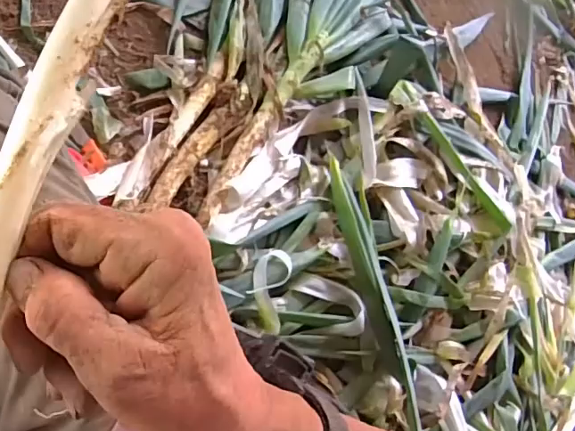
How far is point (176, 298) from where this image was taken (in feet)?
0.56

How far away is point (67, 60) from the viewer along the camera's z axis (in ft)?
0.54

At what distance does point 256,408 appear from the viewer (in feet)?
0.62

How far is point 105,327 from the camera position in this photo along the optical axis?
0.16 metres

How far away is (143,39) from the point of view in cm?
75.6

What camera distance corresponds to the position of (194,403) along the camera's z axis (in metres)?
0.17
